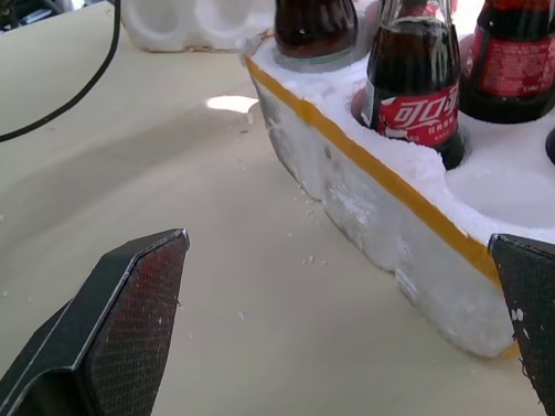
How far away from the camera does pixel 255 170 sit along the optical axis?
1.261 ft

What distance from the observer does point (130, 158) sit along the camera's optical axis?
426 millimetres

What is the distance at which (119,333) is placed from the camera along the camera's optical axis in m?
0.066

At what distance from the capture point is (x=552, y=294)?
3.05 inches

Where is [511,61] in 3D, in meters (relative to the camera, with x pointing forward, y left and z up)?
(0.246, -0.132, 0.083)

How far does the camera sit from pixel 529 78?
25.1 cm

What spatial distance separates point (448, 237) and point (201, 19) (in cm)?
42.8

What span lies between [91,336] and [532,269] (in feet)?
0.265

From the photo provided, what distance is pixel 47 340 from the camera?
0.197 ft

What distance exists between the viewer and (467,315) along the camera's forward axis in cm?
20.5

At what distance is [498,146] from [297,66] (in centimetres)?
13.2

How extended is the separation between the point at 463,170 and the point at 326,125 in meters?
0.083

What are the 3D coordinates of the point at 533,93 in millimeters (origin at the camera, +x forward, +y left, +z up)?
(256, -151, 68)

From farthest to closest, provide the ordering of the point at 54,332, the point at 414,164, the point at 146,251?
the point at 414,164 → the point at 146,251 → the point at 54,332

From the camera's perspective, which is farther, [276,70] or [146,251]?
[276,70]

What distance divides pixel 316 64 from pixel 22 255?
0.921 ft

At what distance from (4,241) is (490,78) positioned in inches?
15.47

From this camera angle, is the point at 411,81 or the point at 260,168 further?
the point at 260,168

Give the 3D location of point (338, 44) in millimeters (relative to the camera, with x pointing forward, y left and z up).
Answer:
(281, -39, 105)

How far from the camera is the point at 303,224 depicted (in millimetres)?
328

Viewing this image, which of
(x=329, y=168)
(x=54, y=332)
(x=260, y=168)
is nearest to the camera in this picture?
(x=54, y=332)

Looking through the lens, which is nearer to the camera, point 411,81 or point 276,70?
point 411,81

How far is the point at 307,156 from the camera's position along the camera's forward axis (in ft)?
0.977
